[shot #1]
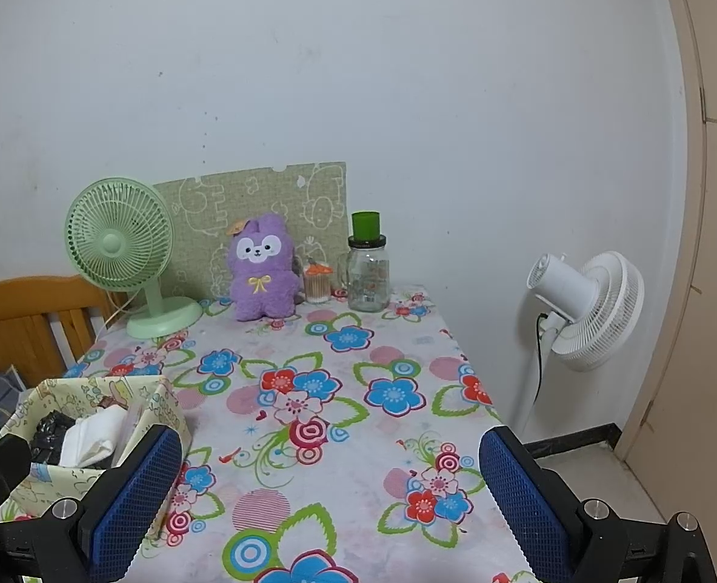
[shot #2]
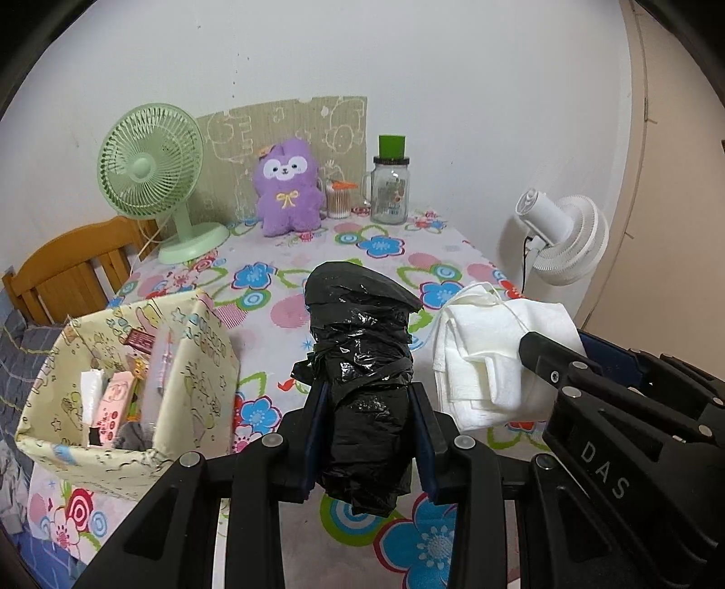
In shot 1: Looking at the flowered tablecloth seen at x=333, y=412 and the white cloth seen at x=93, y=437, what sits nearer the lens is the white cloth.
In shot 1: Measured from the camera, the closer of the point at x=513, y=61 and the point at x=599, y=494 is the point at x=513, y=61.
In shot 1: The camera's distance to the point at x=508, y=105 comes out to 73.9 cm.
